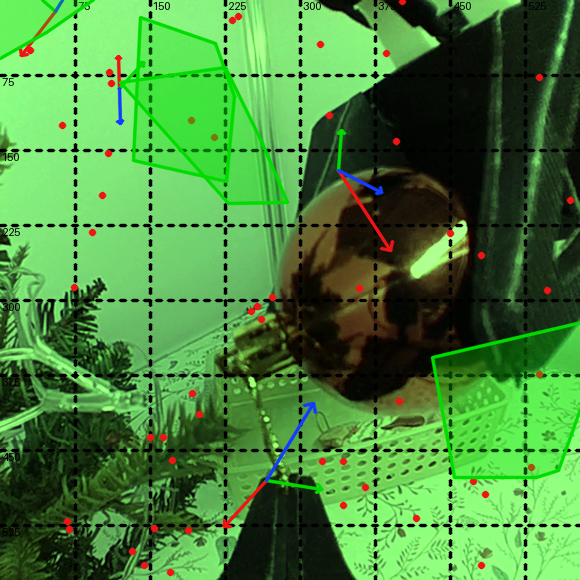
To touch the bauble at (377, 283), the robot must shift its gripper 0.5 in right, 2.4 in up and 0.2 in back.
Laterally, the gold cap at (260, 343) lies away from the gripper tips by 0.2 in left.
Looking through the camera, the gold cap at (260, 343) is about 2.9 in away.
